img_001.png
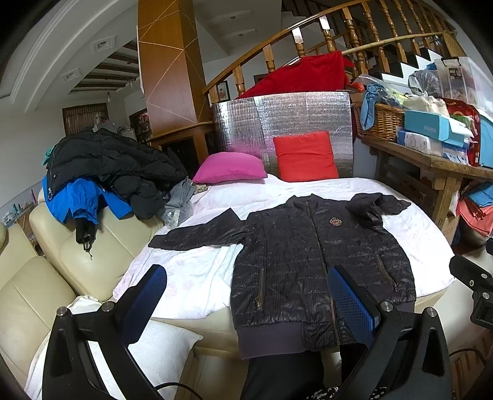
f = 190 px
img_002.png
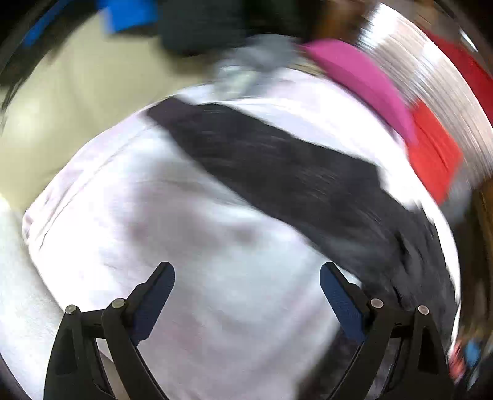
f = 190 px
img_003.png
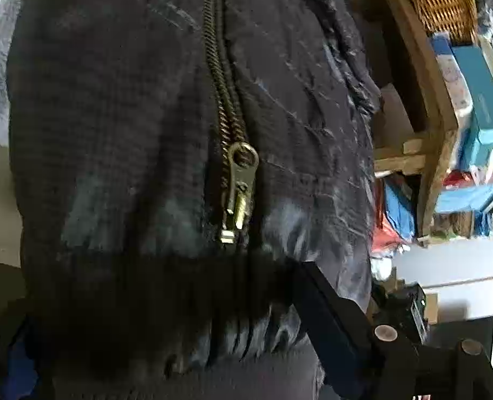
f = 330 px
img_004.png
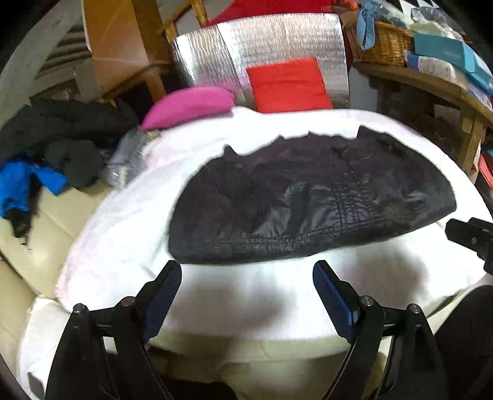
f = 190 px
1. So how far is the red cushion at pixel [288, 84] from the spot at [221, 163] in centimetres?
Approx. 74.4 cm.
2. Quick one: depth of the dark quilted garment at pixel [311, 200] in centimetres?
Approx. 22.3 cm.
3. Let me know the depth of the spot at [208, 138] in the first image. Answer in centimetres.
Approx. 124.2 cm.
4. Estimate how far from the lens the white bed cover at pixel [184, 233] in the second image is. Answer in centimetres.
Approx. 19.3 cm.
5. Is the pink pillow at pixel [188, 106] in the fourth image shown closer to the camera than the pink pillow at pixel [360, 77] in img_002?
No.
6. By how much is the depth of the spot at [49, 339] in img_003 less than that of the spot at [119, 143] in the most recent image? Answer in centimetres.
55.1 cm.
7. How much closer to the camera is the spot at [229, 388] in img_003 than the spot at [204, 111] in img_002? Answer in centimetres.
18.3 cm.
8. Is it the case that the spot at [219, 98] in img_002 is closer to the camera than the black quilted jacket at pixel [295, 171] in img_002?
No.
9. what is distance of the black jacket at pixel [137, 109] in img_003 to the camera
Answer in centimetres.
Approx. 8.4 cm.
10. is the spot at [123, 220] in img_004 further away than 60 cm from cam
No.
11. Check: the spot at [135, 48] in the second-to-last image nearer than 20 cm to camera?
Yes.
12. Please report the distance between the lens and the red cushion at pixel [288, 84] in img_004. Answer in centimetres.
Approx. 79.6 cm.
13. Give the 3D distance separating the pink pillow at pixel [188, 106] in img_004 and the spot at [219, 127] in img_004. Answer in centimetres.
Approx. 16.0 cm.
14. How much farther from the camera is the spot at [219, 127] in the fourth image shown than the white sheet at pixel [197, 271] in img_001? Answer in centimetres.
11.0 cm.
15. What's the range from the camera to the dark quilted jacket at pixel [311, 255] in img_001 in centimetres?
Approx. 49.0 cm.
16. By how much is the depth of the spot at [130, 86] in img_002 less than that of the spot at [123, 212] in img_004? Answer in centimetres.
23.6 cm.
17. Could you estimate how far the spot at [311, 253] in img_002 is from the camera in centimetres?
Approx. 21.0 cm.
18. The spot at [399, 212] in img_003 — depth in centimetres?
Approx. 144.9 cm.
